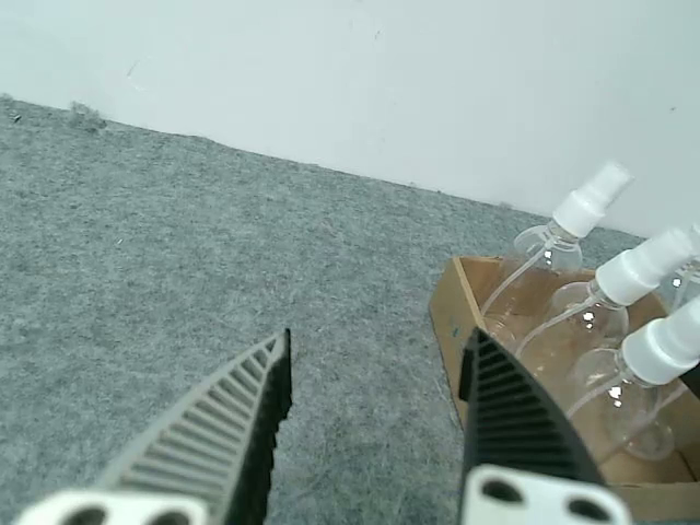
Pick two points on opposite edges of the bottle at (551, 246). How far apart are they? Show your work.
Actual size ≈ 4.1 cm
Endpoints: (531, 229), (578, 269)
Size in the image = sqrt((578 - 531)^2 + (269 - 229)^2) = 62 px
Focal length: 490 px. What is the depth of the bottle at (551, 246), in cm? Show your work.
Distance = focal length * actual size / size in the image = 490 * 4.1 / 62 = 32.4 cm
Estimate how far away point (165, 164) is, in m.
0.425
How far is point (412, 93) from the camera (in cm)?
45.6
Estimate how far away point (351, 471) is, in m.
0.278
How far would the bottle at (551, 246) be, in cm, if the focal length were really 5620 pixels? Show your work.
Distance = focal length * actual size / size in the image = 5620 * 4.1 / 62 = 371.6 cm
